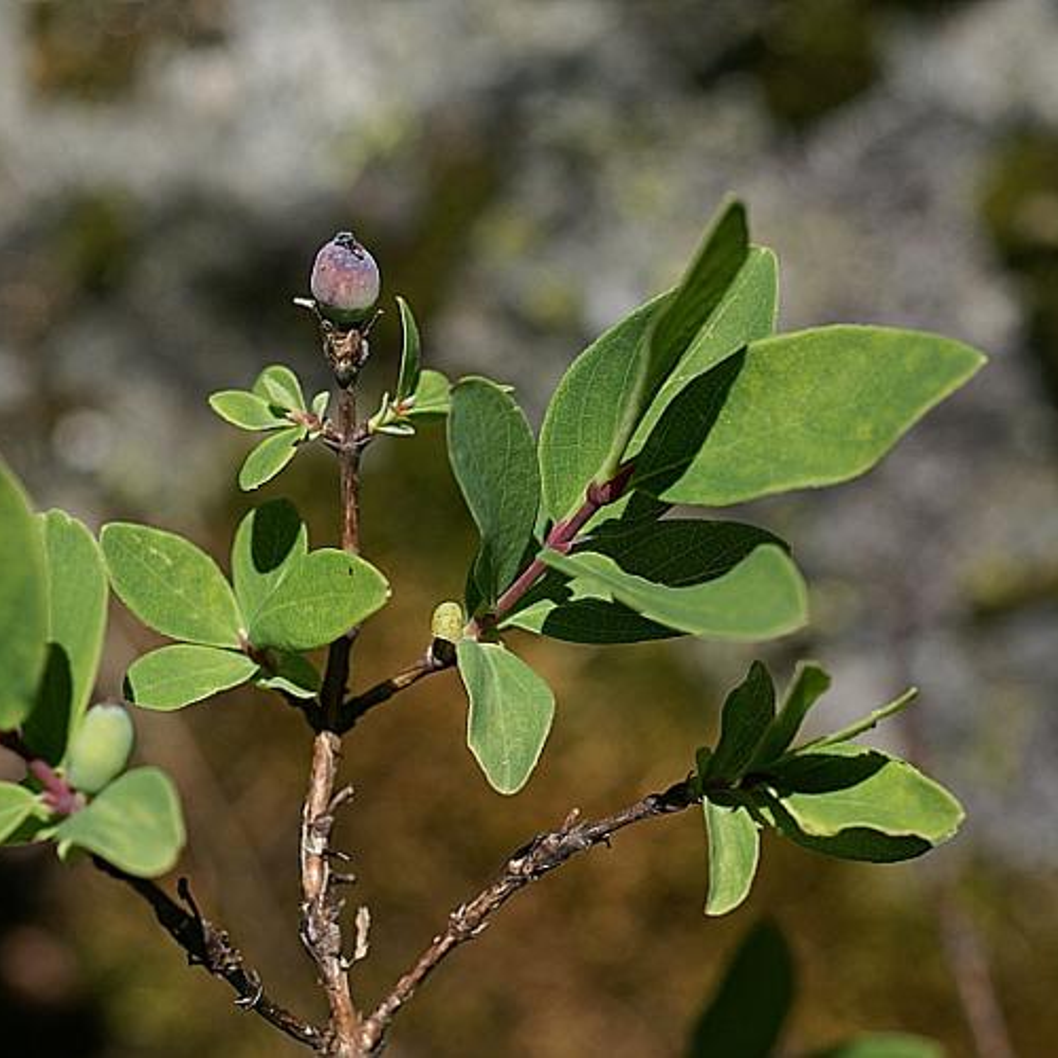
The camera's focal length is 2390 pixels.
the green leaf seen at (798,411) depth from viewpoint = 21.1cm.
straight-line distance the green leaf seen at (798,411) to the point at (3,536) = 7.1cm.
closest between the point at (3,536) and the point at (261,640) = The point at (3,536).
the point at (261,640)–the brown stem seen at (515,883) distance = 3.5cm.
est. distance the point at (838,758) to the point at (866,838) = 0.8cm.
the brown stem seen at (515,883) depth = 23.8cm.
